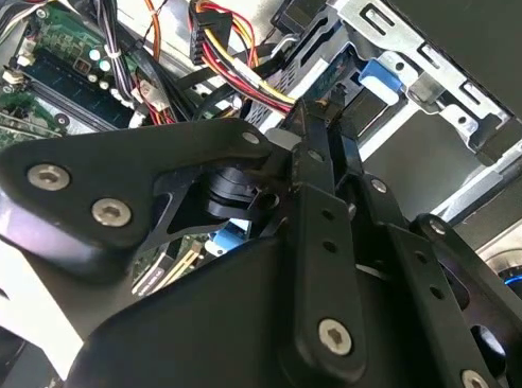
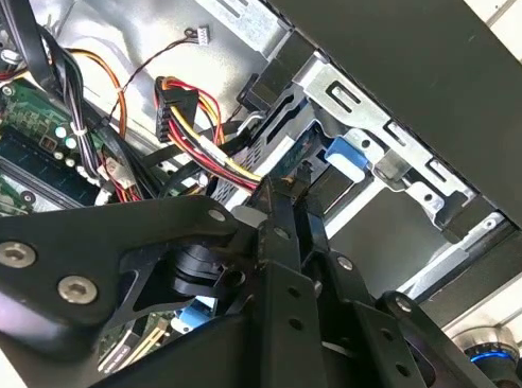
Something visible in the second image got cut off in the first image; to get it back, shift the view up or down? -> Up.
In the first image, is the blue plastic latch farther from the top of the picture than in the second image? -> No.
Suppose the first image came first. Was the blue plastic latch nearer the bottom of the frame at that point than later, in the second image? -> No.
